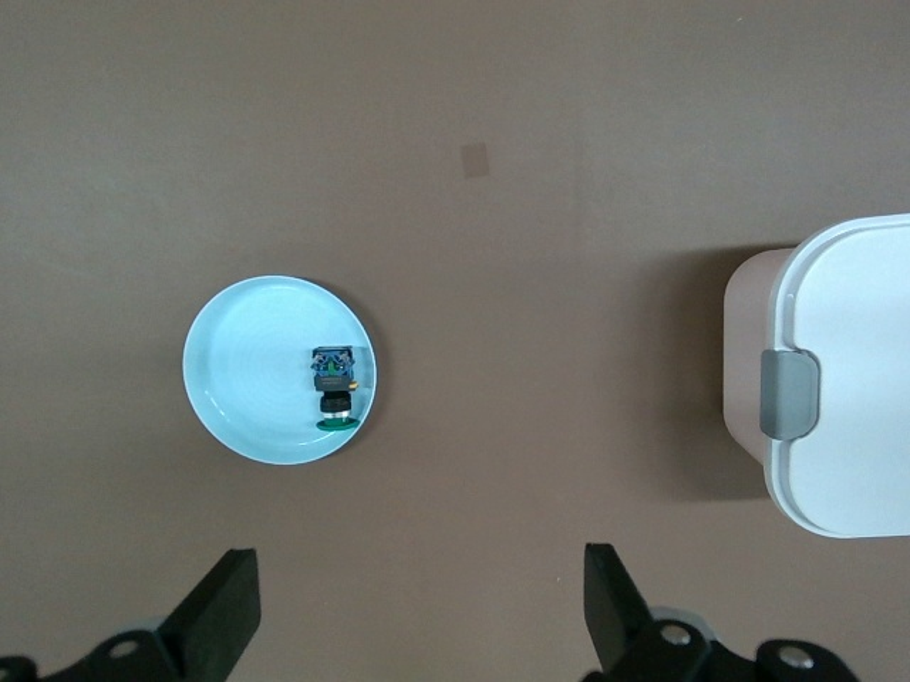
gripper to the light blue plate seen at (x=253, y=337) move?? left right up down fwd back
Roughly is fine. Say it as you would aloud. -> left nineteen centimetres, up four centimetres and forward thirty-seven centimetres
